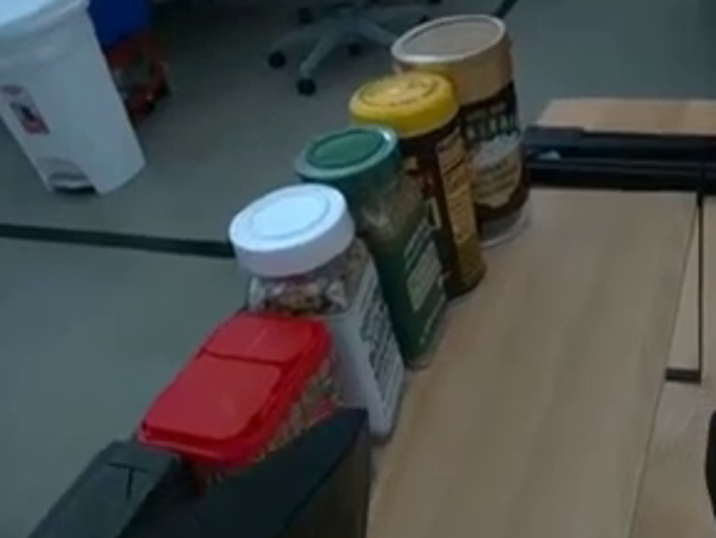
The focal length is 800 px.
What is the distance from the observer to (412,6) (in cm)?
358.8

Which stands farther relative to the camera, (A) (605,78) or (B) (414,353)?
(A) (605,78)

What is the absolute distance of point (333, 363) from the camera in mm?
299

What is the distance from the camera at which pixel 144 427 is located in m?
0.265

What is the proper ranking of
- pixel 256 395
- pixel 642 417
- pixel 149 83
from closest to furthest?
pixel 256 395 < pixel 642 417 < pixel 149 83

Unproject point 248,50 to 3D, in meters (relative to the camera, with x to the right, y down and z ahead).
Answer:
(-0.462, -0.953, 3.670)

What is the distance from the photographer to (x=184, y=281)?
7.462 feet

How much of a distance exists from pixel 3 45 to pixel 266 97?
3.090 feet

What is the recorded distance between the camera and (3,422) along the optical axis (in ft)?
6.463

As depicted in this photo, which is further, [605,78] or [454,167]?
[605,78]

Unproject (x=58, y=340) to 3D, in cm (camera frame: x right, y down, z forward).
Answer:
(-76.8, 19.0, 219.8)

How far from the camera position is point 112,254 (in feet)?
8.193

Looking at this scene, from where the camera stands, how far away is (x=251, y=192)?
2606mm

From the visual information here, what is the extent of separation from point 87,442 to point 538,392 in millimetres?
1664

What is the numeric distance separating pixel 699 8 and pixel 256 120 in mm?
1731

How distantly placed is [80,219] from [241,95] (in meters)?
0.867

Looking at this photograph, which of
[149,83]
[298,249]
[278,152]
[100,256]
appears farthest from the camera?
[149,83]

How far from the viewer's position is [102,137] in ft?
9.199

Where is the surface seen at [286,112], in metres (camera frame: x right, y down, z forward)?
(-0.251, -0.571, 3.048)

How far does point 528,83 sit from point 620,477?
104.07 inches

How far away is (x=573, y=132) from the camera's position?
77.6 cm

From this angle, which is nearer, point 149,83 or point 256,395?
point 256,395

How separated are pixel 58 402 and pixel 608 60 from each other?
2071 millimetres
